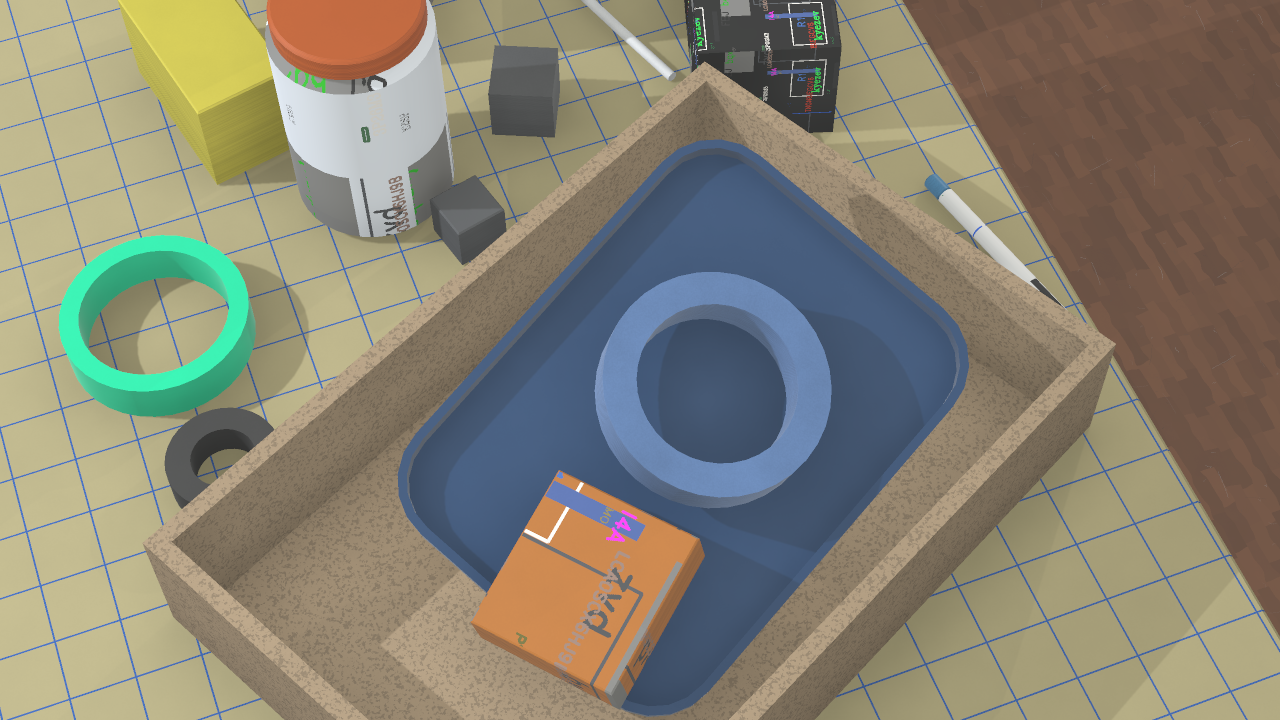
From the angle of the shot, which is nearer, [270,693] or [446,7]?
[270,693]

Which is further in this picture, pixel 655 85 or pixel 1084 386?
pixel 655 85

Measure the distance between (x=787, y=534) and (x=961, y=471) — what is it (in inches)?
4.27

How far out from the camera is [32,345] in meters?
1.14

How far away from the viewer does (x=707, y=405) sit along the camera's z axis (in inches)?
41.07

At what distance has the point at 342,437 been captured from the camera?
1.05 metres

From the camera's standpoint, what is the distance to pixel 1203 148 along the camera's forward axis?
197.6 centimetres

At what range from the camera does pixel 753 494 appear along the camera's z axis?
3.294 feet

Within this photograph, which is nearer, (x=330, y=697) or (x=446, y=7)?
(x=330, y=697)

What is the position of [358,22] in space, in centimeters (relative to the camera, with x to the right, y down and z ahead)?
(-13.6, -16.3, 106.4)

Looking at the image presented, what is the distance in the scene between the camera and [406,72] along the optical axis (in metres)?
1.07

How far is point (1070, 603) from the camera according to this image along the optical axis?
105.0cm

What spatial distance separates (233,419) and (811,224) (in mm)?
300

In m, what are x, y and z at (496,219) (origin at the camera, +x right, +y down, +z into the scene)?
(-0.075, -0.073, 1.147)

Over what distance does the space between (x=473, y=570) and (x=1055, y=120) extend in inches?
44.26

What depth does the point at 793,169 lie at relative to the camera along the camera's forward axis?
1.13 m
